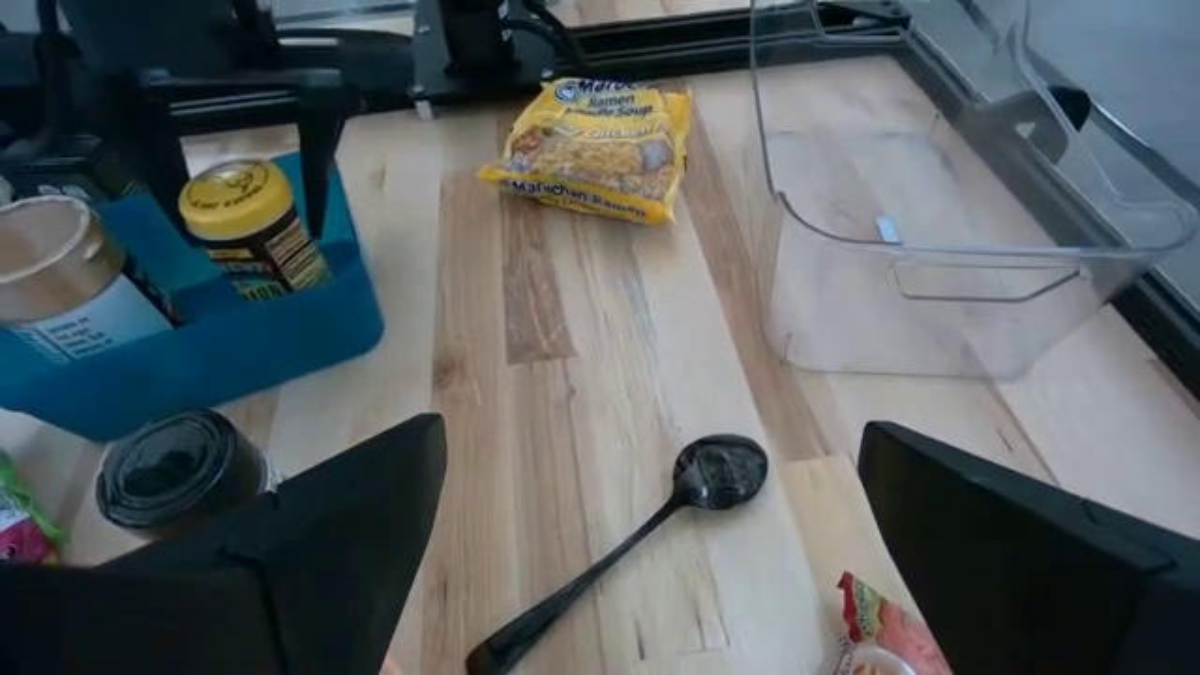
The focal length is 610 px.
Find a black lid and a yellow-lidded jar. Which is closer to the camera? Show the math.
Black lid: pixel (180, 471), depth ≈ 20.1 cm
Yellow-lidded jar: pixel (235, 199), depth ≈ 27.8 cm
Compare the depths: 20.1 < 27.8
Closer: black lid
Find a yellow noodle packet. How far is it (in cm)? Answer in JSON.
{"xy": [593, 147], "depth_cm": 40.4}
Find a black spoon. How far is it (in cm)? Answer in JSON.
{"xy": [719, 475], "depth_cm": 29.3}
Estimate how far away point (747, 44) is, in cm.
53.5
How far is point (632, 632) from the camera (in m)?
0.261
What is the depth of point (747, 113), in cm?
50.1
